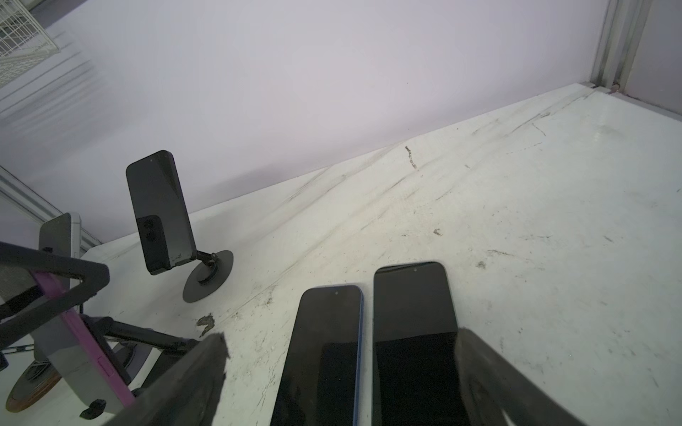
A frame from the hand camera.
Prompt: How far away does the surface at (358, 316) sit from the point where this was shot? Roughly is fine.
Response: 23 cm.

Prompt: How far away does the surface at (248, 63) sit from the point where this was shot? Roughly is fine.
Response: 41 cm.

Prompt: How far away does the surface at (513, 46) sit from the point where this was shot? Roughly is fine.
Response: 38 cm.

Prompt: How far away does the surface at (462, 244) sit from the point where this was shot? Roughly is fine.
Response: 25 cm.

